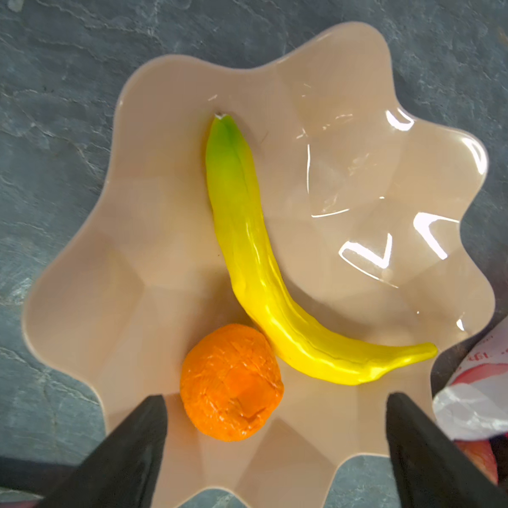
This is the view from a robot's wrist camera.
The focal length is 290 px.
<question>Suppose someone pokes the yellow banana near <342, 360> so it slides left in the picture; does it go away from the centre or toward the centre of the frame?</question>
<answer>Toward the centre</answer>
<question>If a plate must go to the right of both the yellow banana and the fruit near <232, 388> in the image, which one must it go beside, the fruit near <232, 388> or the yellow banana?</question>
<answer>The yellow banana</answer>
